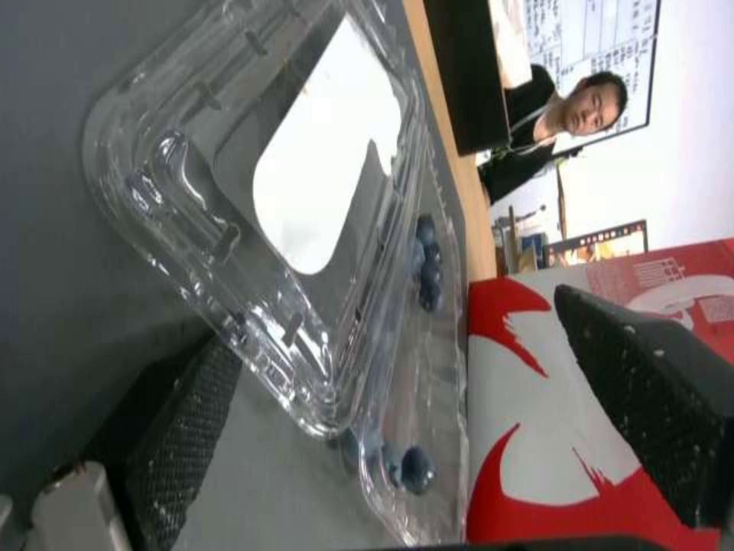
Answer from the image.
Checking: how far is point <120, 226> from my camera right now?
3.5in.
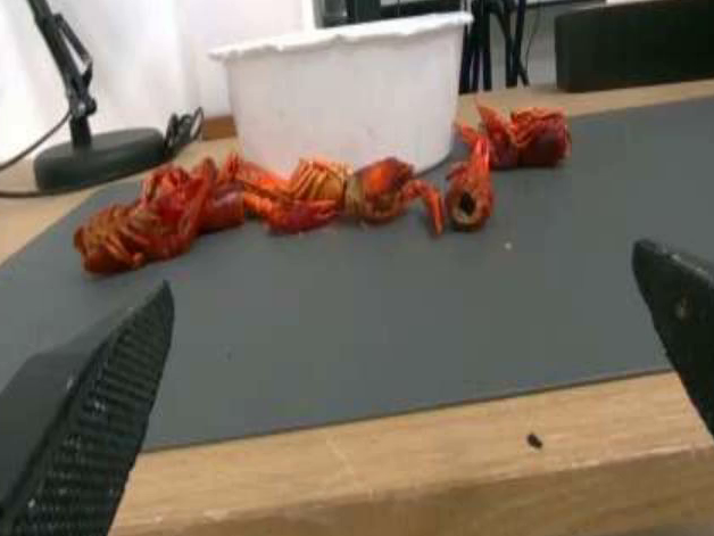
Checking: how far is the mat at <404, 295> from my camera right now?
10.3in.
